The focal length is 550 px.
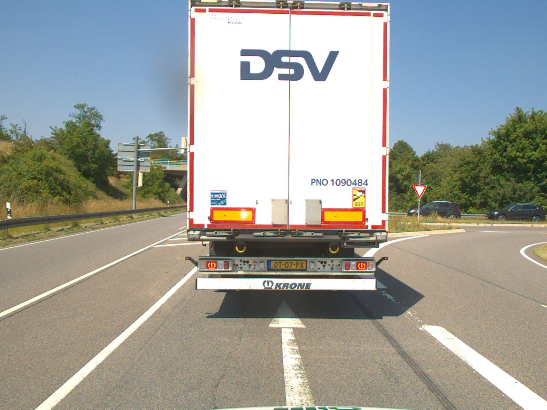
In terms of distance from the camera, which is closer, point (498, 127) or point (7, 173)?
point (7, 173)

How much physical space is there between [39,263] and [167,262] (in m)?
2.98

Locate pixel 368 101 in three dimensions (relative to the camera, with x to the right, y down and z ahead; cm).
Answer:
(127, -132, 737)

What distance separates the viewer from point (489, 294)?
30.2ft

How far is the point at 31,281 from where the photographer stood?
33.7 feet

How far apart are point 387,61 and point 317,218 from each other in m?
2.11

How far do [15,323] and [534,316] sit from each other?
6808mm

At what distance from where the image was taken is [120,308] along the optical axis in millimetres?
7982

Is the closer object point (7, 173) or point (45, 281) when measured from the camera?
point (45, 281)

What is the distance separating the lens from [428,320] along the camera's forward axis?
7269mm

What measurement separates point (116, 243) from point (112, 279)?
28.0 ft

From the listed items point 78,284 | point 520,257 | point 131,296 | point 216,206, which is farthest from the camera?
point 520,257

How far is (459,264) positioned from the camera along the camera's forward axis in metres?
14.1

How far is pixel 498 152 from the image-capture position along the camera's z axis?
52.7m

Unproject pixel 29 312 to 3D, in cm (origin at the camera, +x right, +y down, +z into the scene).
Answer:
(-332, 139, 762)

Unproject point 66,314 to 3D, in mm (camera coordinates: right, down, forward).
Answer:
(-2738, 1381, 7400)

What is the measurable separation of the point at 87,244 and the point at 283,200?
43.4ft

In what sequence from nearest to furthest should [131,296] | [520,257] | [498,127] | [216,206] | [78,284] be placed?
[216,206] < [131,296] < [78,284] < [520,257] < [498,127]

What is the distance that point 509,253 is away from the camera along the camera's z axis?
18.4 meters

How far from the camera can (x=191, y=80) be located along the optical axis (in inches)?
271

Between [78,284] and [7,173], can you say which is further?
[7,173]

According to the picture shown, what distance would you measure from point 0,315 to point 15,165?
3139cm

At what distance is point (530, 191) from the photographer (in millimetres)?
50375
